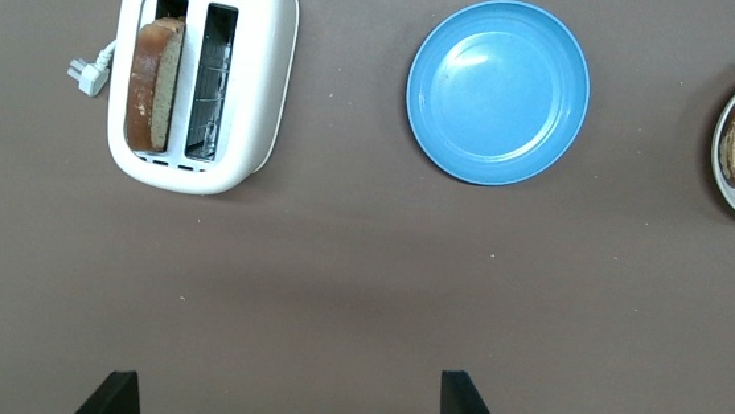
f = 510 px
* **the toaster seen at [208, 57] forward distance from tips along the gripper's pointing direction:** 29.1 centimetres
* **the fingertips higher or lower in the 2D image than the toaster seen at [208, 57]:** lower
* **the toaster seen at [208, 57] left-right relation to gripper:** left
